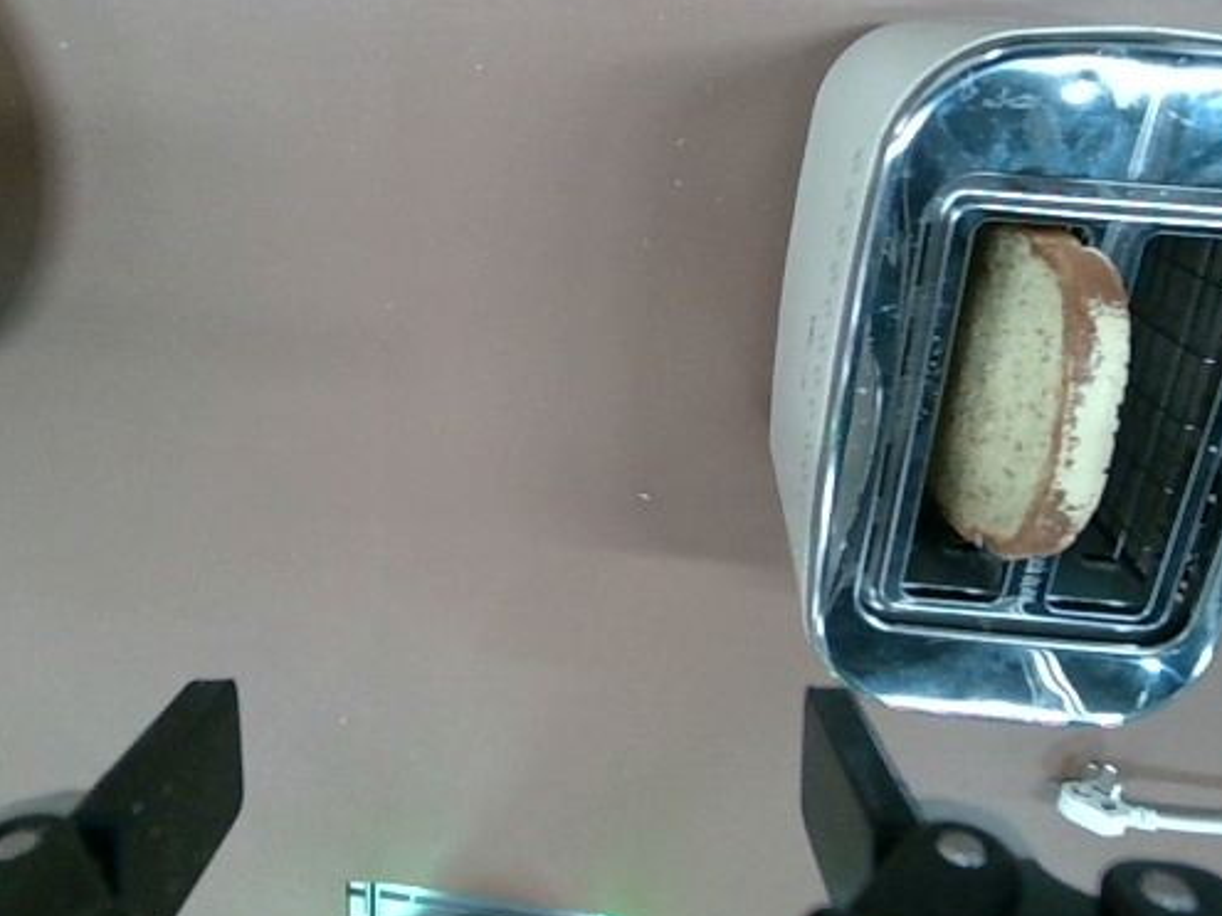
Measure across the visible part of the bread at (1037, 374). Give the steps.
True span ≈ 10.6 cm
Edge pixels: (1001, 559), (1066, 229)
Span in pixels = √((1066 − 1001)² + (559 − 229)²) = 336 px
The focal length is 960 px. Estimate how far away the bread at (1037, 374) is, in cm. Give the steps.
Distance from the camera = focal length × true span ÷ span in pixels = 960 × 10.6 ÷ 336 = 30.3 cm
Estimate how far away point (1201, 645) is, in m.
0.344
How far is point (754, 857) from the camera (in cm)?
62.5
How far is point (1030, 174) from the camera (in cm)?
28.7
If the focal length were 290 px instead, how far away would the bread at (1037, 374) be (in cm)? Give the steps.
Distance from the camera = focal length × true span ÷ span in pixels = 290 × 10.6 ÷ 336 = 9.1 cm
